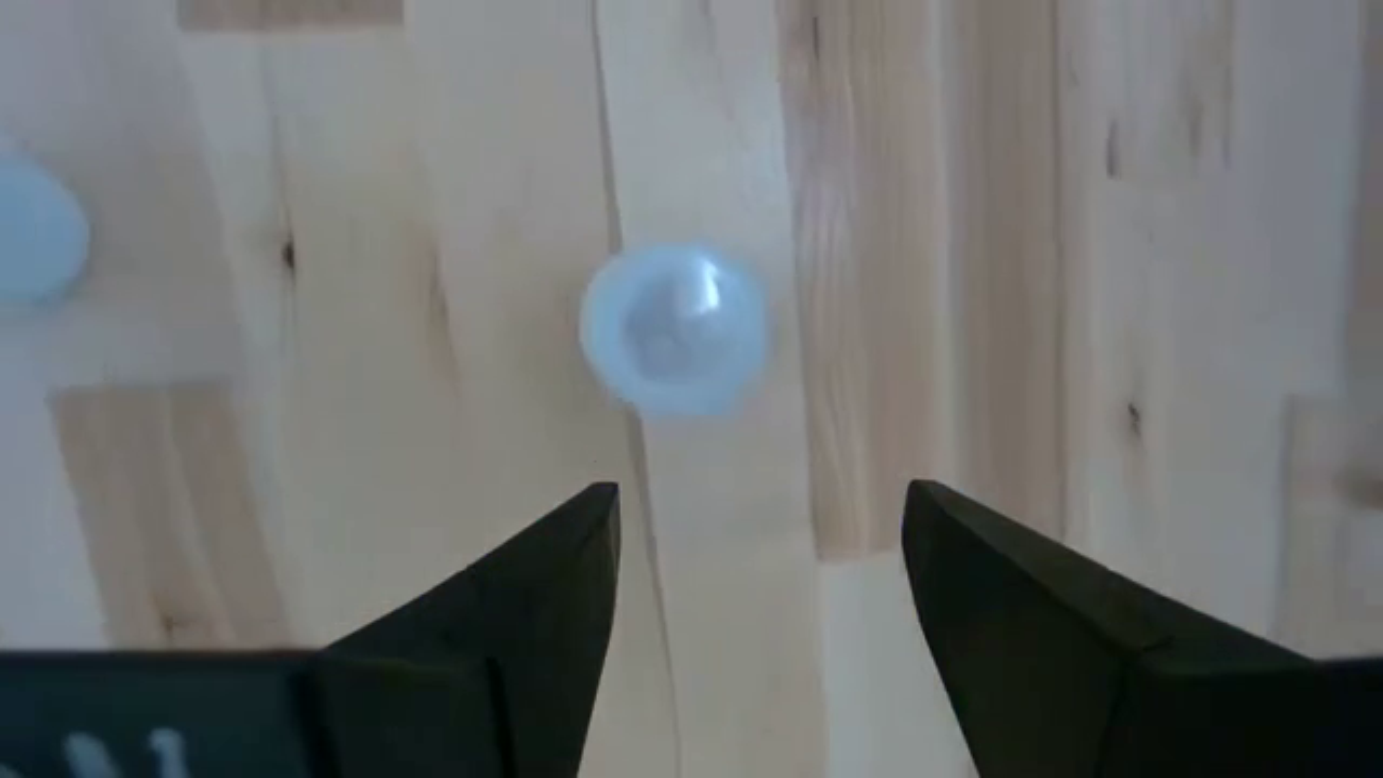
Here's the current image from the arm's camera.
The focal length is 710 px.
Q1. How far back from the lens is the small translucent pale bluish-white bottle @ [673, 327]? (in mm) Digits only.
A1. 120

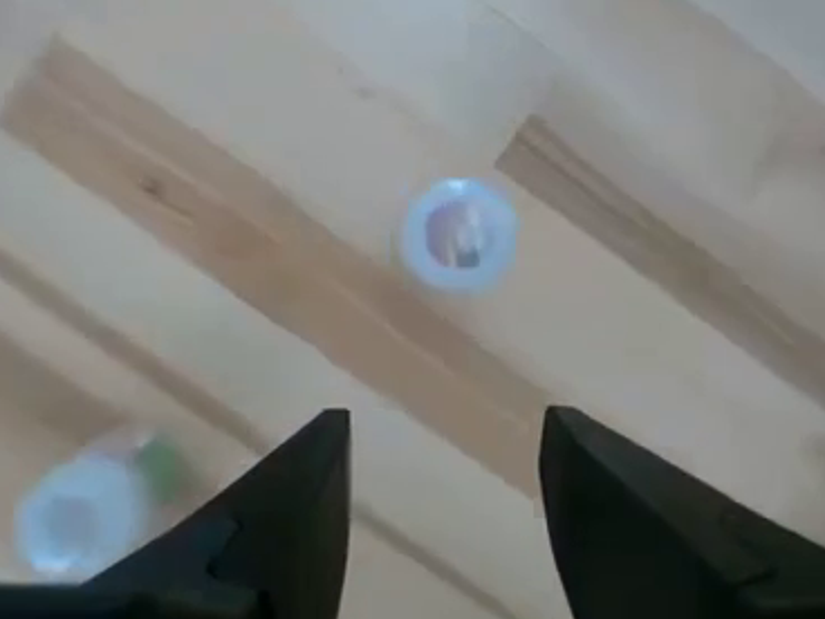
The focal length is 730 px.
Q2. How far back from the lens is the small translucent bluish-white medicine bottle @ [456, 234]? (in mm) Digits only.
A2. 265

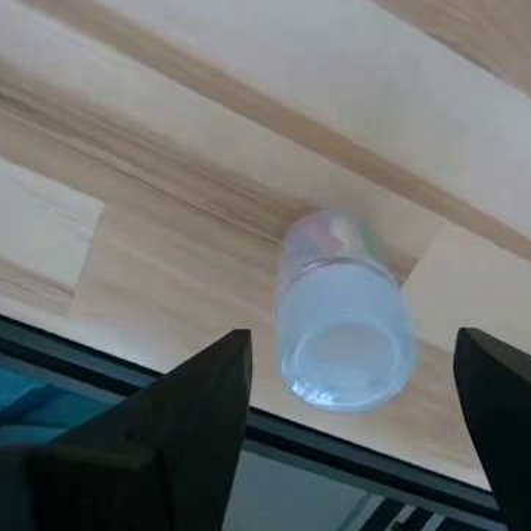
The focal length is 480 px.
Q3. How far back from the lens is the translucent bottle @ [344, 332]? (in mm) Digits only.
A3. 113

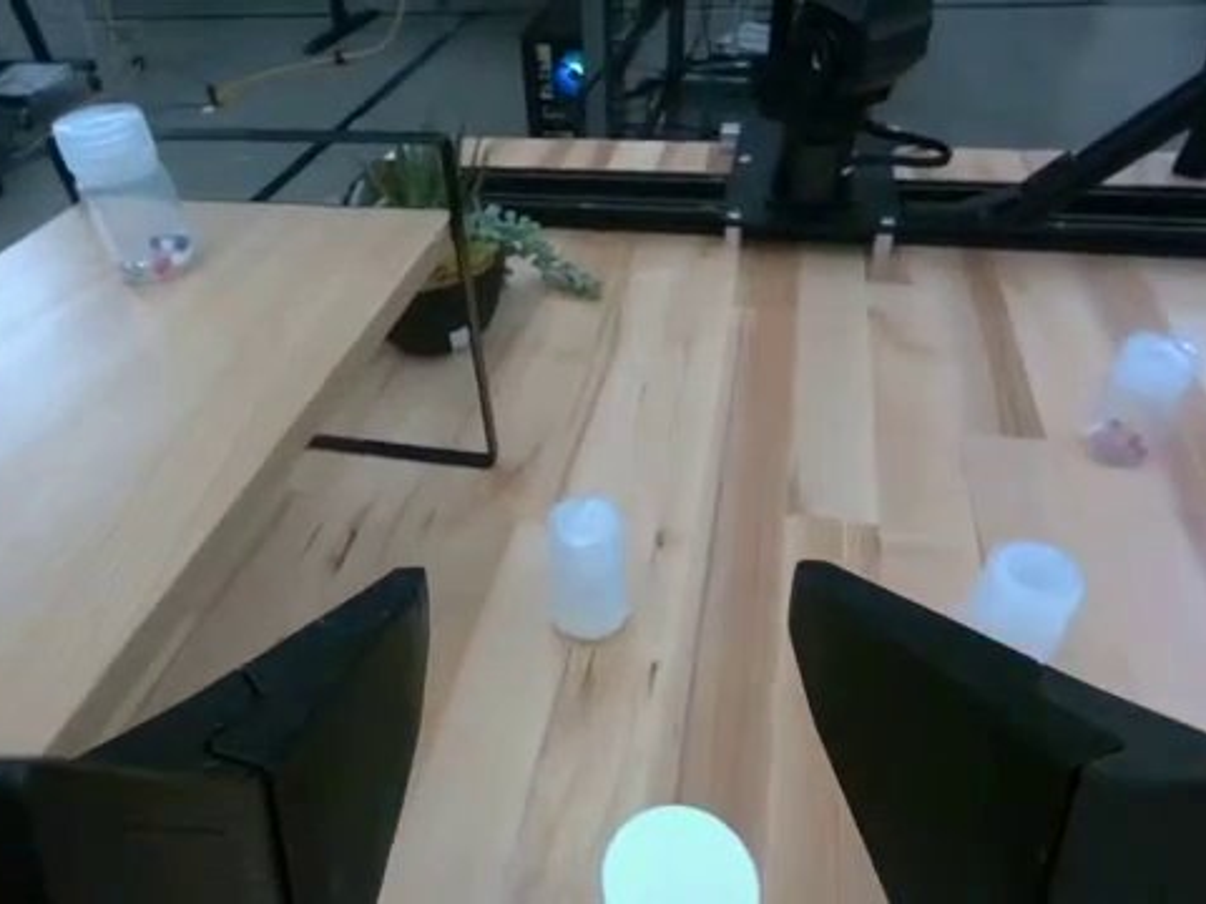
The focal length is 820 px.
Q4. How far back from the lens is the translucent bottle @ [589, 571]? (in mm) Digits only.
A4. 333

